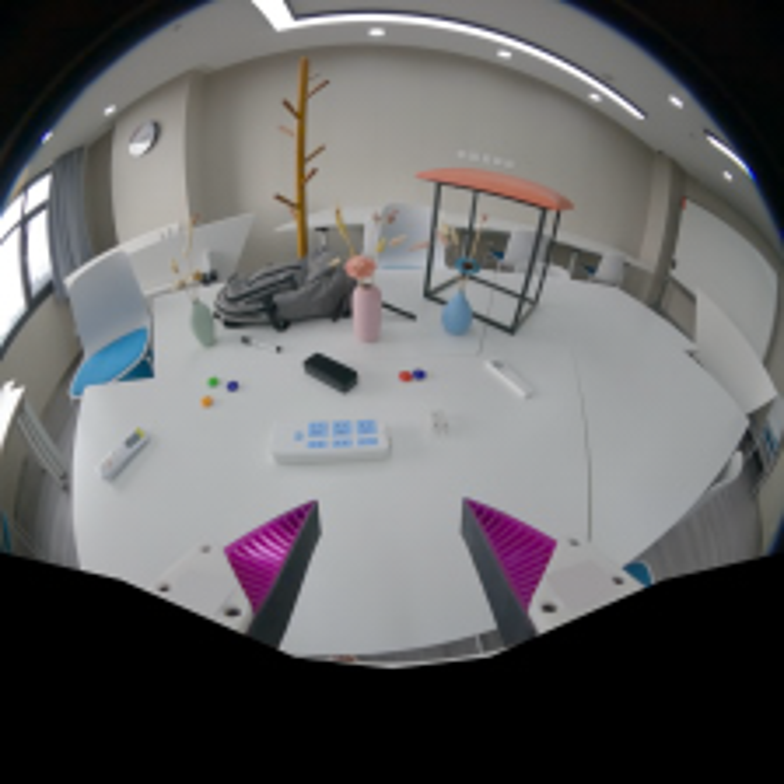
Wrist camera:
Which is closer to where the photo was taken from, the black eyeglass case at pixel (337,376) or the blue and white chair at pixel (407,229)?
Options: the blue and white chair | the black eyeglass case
the black eyeglass case
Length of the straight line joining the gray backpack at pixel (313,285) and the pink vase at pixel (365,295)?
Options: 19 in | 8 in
8 in
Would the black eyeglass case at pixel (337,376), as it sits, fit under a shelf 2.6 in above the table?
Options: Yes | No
Yes
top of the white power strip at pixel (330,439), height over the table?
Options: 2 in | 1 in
1 in
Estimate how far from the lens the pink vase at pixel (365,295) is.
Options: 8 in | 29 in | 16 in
29 in
